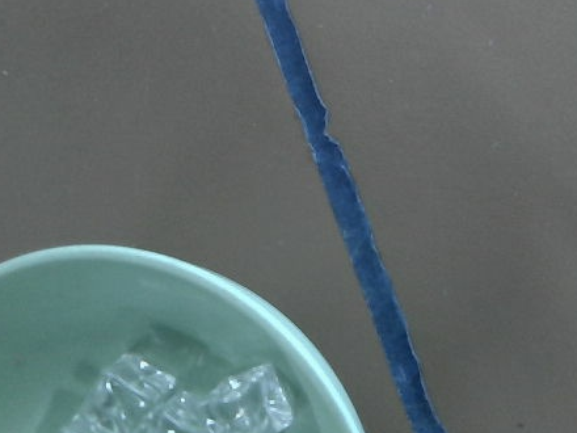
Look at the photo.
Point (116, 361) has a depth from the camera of two hundred millimetres.
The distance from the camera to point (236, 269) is two hundred six millimetres.
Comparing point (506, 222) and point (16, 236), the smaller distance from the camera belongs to point (506, 222).
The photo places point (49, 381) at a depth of one hundred ninety-nine millimetres.
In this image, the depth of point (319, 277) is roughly two hundred millimetres.
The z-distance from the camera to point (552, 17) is one hundred eighty-five millimetres.
